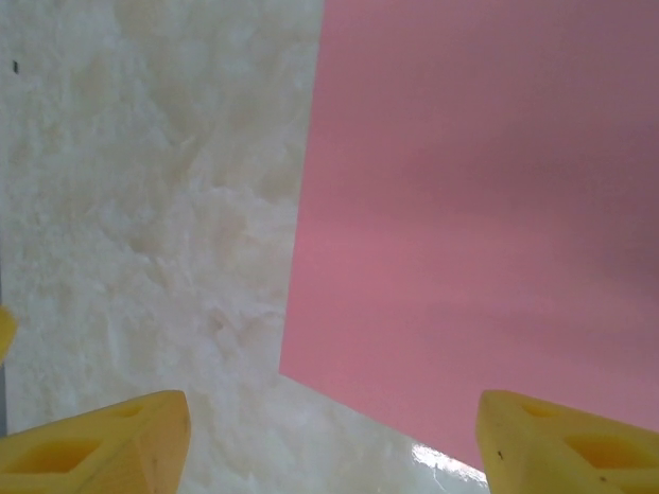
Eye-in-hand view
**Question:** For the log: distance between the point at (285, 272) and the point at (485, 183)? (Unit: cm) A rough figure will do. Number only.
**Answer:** 10

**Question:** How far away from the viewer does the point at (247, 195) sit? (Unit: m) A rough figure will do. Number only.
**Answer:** 0.22

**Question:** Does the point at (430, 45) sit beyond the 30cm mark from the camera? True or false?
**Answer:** false

